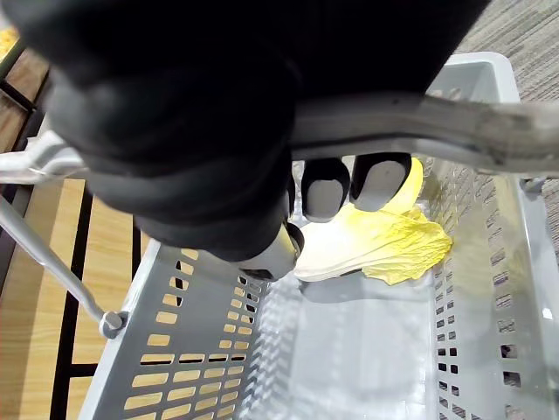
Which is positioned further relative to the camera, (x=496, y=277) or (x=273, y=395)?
(x=273, y=395)

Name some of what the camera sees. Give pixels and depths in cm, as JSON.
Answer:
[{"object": "pale yellow cabbage", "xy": [376, 241], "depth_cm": 26.5}]

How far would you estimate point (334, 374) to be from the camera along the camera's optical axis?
28.4 centimetres

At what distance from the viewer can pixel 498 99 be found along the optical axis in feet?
0.536

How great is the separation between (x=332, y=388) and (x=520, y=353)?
204 mm

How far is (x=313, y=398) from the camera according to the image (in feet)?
0.927

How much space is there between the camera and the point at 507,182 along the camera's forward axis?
0.473 feet

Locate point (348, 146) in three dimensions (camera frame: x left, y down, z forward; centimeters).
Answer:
(-2.1, -2.0, 7.3)

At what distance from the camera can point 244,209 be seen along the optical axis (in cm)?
6.4

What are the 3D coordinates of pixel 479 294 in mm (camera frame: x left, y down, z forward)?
(-131, 47, 167)

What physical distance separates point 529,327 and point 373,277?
7.17 inches

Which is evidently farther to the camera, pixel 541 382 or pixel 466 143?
pixel 541 382

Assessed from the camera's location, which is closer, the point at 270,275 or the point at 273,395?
the point at 270,275

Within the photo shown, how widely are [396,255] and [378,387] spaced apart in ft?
0.435

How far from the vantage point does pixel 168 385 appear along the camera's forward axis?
221 millimetres

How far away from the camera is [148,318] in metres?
0.203

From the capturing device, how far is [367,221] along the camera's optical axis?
0.887 ft
